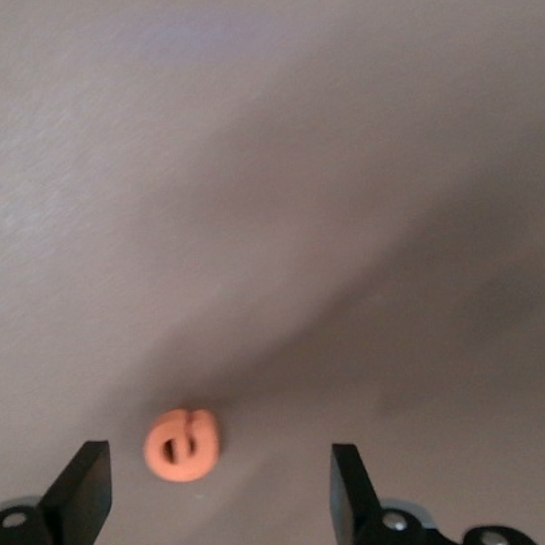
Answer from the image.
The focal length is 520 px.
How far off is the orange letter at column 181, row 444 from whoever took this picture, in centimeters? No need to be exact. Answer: The estimated depth of the orange letter at column 181, row 444 from the camera is 18 centimeters.
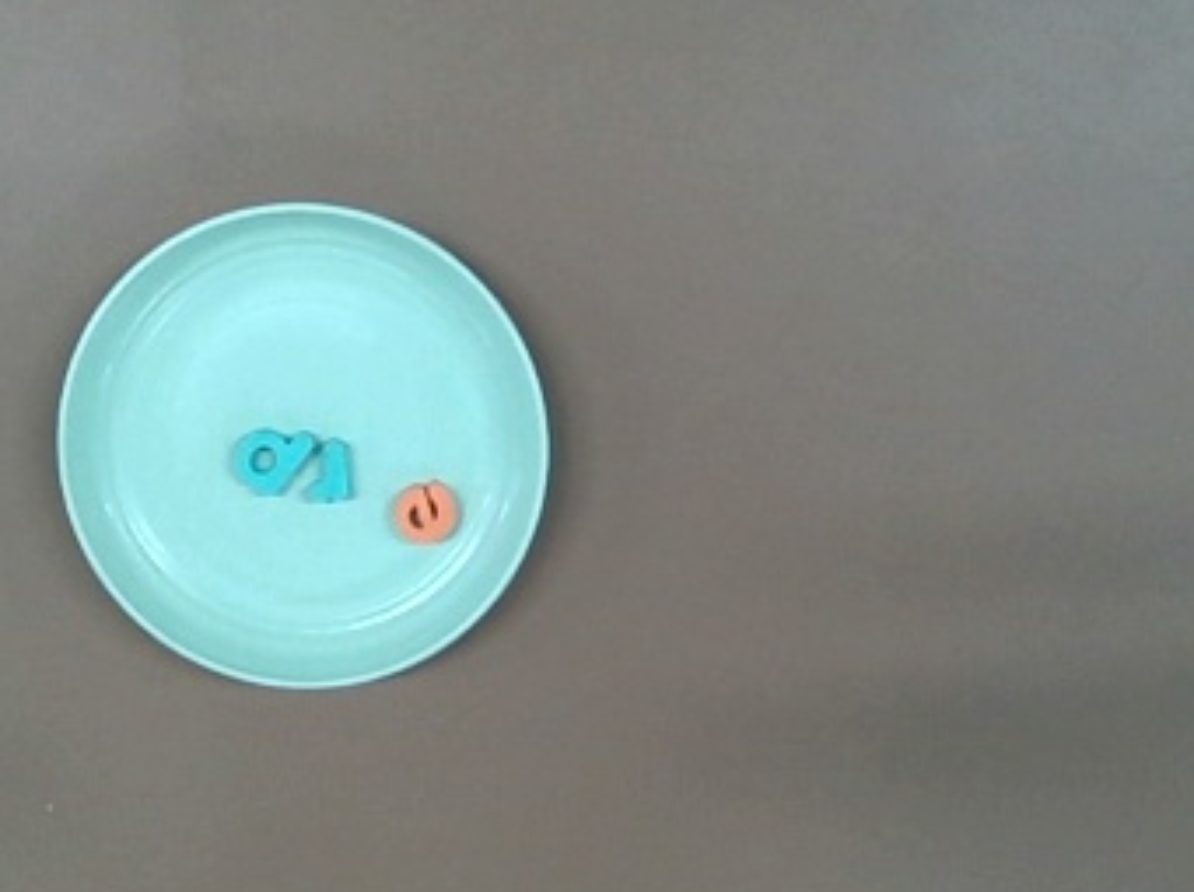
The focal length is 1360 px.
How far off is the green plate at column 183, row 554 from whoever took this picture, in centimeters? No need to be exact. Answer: The estimated depth of the green plate at column 183, row 554 from the camera is 57 centimeters.
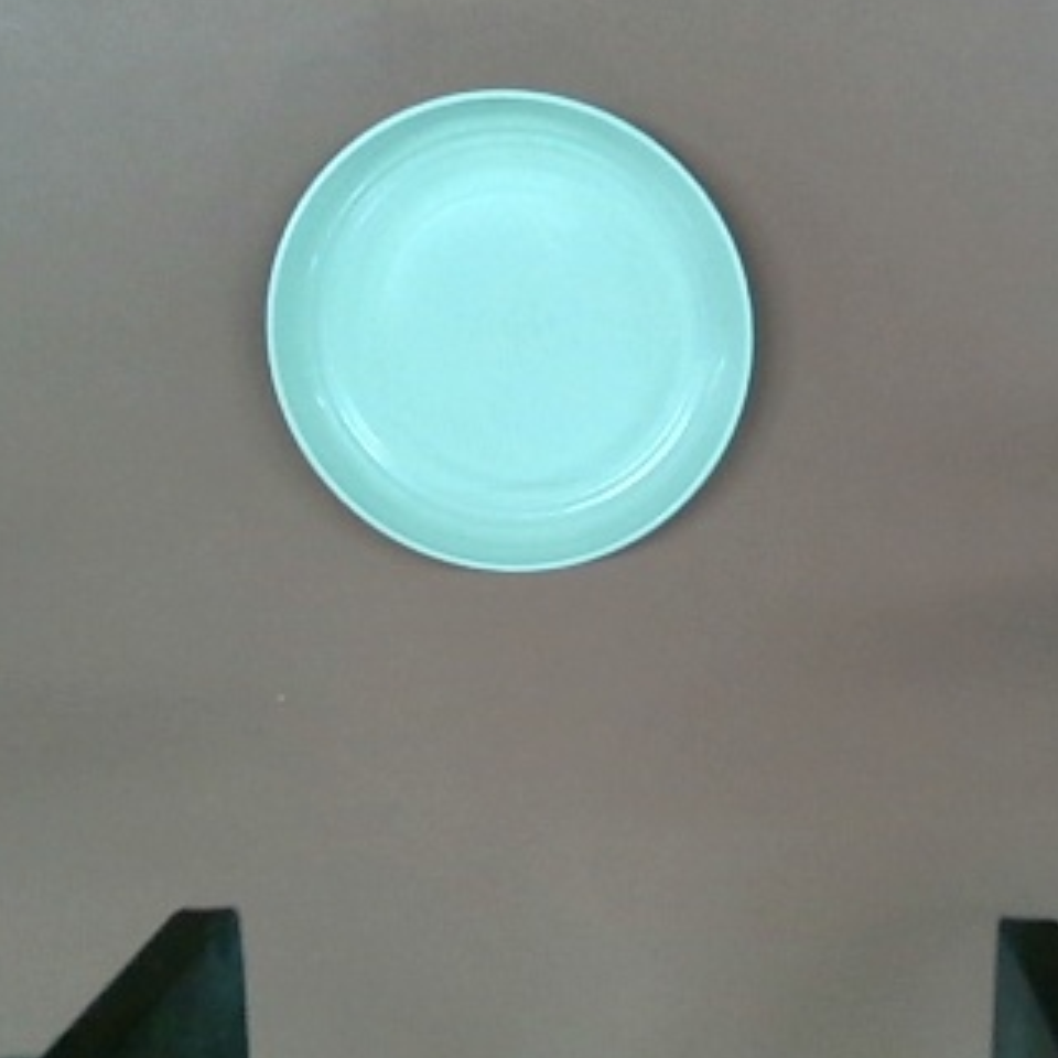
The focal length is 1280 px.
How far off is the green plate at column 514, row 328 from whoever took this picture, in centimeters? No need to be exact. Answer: The estimated depth of the green plate at column 514, row 328 from the camera is 54 centimeters.
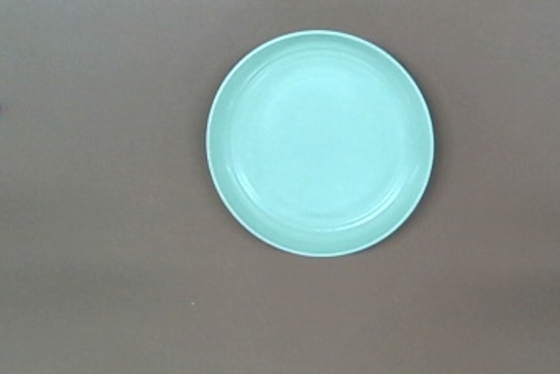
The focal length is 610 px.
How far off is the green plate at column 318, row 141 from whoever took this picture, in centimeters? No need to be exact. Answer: The estimated depth of the green plate at column 318, row 141 from the camera is 55 centimeters.
